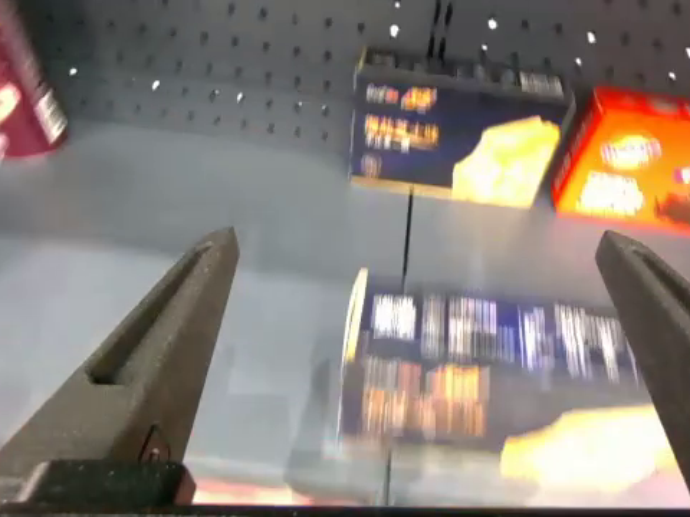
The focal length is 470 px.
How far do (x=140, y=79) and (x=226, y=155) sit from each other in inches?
4.15

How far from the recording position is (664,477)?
25.8cm

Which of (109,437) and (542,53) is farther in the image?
(542,53)

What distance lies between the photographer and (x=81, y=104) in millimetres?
465

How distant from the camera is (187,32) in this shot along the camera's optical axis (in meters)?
0.411

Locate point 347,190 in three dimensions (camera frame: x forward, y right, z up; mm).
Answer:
(416, 3, 60)

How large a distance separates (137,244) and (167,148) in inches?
4.69

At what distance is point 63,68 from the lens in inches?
17.76

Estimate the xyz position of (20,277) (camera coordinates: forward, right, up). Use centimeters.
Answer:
(34.3, -22.2, -1.3)

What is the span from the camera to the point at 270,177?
0.422 metres

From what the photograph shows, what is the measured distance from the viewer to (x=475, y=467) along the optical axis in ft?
0.859

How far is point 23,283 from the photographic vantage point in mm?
339

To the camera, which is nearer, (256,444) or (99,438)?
(99,438)

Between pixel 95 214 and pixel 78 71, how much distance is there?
0.159m

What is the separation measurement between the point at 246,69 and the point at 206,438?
30.8cm

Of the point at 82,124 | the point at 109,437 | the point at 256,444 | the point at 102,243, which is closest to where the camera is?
the point at 109,437

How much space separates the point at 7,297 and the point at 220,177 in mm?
175

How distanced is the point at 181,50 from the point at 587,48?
34.2 cm

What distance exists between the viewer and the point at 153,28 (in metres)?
0.413

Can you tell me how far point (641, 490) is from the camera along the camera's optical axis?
0.254 meters

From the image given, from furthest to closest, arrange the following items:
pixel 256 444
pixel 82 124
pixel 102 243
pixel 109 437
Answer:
pixel 82 124
pixel 102 243
pixel 256 444
pixel 109 437

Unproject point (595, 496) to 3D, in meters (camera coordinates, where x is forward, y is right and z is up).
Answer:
(0.252, 0.142, -0.135)

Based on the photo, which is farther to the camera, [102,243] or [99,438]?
[102,243]
